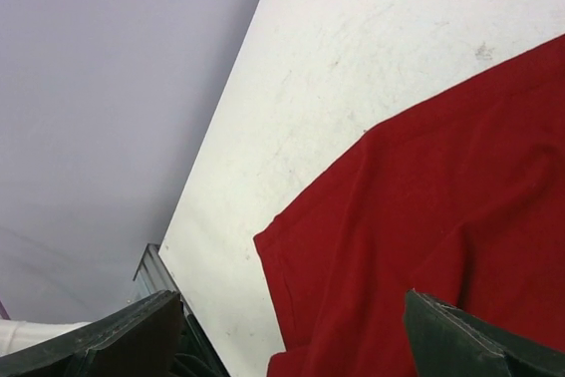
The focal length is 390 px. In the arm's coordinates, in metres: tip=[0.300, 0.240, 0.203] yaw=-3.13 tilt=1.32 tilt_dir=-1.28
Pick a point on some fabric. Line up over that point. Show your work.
Fabric: at (473, 199)
Spot straight below the gripper: (492, 321)
Offset right in the image ≈ 0.000 m
Offset up in the image ≈ 0.094 m
Image right, in the arm's axes = (cos(yaw), sin(yaw)) = (cos(-3.13), sin(-3.13)) = (-1.000, -0.012)
Image up, in the arm's axes = (-sin(yaw), cos(yaw)) = (0.012, -1.000)
Move = offset right × image right + offset up × image up = 0.000 × (-1.000, -0.012) + 0.094 × (0.012, -1.000) = (0.001, -0.094) m
Goal = tip + move = (0.300, 0.240) + (0.001, -0.094) = (0.301, 0.146) m
Length of the move = √(0.001² + (-0.094)²) = 0.094 m
Lined up already (within 0.02 m)? 0.094 ≥ 0.02, so no
